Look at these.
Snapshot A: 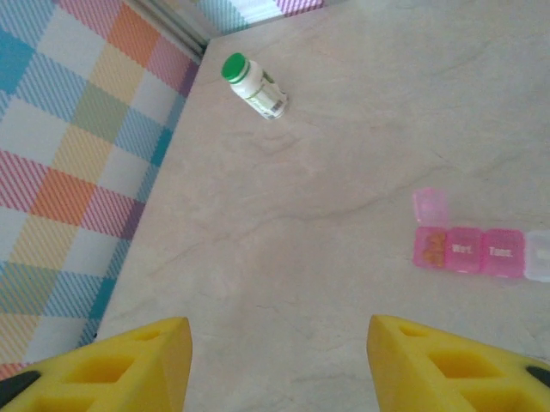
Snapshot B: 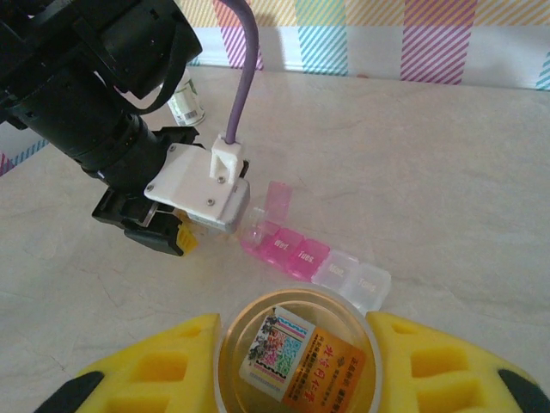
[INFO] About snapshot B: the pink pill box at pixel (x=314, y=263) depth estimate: 30.1 centimeters
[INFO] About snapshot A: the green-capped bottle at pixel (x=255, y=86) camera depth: 46.4 centimeters
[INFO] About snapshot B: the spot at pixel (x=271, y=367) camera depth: 6.4 centimeters
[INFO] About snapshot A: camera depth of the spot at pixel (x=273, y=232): 45.8 centimeters
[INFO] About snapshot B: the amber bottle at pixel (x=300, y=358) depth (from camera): 6.7 centimeters
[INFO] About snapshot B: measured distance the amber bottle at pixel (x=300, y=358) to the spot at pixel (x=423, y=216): 30.8 centimeters
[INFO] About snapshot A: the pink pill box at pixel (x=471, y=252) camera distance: 29.3 centimeters
